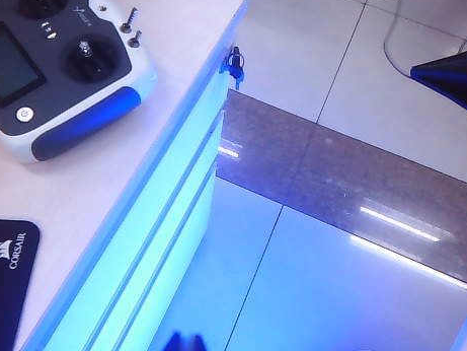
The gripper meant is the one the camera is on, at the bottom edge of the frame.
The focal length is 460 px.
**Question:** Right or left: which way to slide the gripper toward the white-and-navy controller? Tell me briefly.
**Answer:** My answer: left.

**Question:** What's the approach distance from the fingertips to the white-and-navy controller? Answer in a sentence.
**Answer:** The white-and-navy controller is 32.8 centimetres ahead.

